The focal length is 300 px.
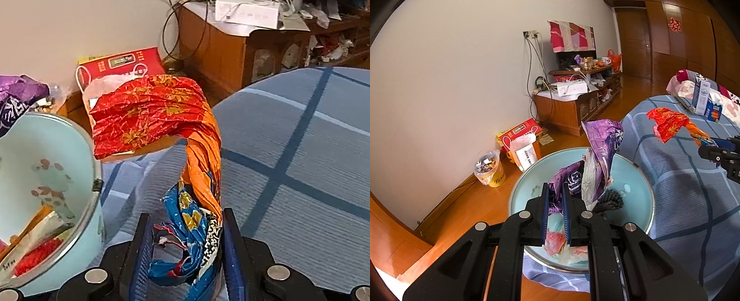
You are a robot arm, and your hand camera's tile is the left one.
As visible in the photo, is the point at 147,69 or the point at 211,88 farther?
the point at 211,88

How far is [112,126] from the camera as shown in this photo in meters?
0.164

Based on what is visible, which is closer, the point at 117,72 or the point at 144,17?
the point at 117,72

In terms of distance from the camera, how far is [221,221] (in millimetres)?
112

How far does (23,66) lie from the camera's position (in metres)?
1.112

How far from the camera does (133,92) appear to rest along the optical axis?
0.529ft

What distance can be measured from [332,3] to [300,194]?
160.6cm

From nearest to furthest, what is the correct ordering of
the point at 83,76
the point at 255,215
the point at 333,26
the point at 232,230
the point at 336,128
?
1. the point at 232,230
2. the point at 255,215
3. the point at 336,128
4. the point at 83,76
5. the point at 333,26

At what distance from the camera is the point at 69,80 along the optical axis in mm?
1277

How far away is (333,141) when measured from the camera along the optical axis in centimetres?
25.7

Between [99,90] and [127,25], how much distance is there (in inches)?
17.80

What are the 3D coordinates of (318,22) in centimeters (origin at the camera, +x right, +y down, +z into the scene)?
(63.3, -59.9, 120.2)

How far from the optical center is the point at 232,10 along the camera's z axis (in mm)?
1004

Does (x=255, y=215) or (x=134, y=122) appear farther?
(x=255, y=215)

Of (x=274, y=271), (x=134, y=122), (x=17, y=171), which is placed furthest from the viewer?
(x=17, y=171)

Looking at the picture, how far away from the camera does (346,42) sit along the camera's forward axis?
4.970 feet

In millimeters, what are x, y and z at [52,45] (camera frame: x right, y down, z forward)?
(-572, -455, 1138)

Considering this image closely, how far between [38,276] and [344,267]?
209mm

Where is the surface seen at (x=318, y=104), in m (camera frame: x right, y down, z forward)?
(0.146, -0.049, 0.297)

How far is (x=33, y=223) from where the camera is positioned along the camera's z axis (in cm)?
30.7

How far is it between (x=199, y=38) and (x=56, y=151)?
43.67 inches

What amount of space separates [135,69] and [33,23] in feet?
1.595

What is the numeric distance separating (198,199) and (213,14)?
1.162m
